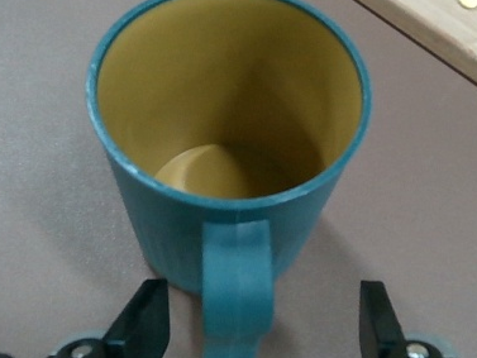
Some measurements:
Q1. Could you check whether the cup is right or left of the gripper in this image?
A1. left

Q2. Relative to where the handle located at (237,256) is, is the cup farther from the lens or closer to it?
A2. farther

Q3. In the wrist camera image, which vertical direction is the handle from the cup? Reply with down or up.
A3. down

